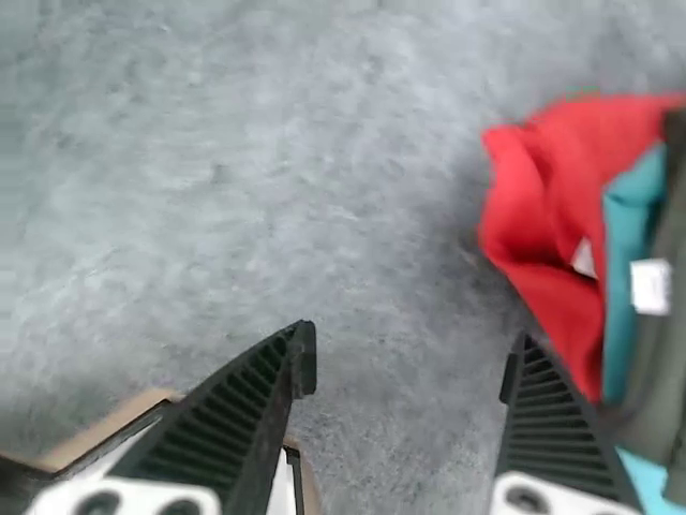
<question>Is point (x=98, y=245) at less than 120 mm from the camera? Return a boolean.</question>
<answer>false</answer>
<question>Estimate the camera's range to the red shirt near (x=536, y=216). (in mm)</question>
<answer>About 188 mm from the camera.</answer>
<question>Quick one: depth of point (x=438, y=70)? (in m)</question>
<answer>Somewhere near 0.211 m.</answer>
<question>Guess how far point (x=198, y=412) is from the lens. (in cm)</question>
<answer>I'd estimate 9.3 cm.</answer>
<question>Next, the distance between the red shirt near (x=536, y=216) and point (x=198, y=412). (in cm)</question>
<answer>roughly 14.6 cm</answer>
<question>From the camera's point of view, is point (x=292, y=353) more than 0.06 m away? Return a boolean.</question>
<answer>true</answer>
